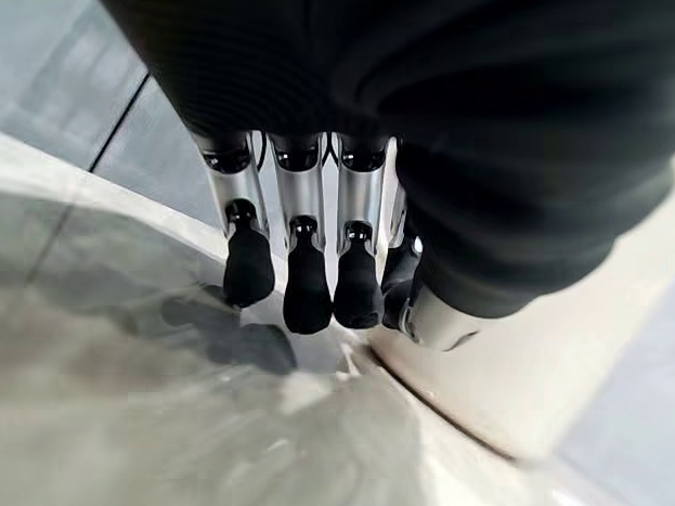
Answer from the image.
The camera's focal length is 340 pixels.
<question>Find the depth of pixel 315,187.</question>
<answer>14.6cm</answer>
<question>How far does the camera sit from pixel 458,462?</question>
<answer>13.4cm</answer>
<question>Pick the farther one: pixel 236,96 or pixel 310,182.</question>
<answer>pixel 310,182</answer>
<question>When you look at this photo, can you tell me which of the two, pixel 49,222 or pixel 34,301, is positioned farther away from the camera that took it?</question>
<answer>pixel 49,222</answer>
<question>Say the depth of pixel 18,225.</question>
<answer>8.9cm</answer>
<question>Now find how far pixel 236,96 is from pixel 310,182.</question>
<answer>6.0cm</answer>
